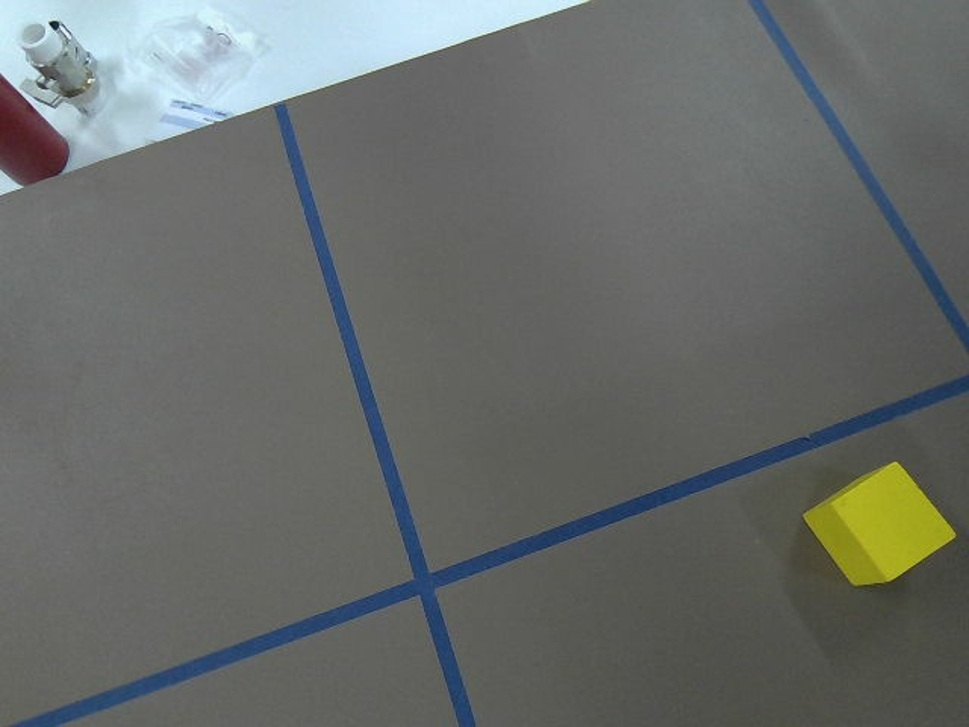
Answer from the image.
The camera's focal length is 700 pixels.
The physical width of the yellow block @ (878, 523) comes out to 6.6 cm.
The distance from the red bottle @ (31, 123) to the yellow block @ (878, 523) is 72.0 cm.
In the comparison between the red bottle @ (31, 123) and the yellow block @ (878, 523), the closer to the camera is the yellow block.
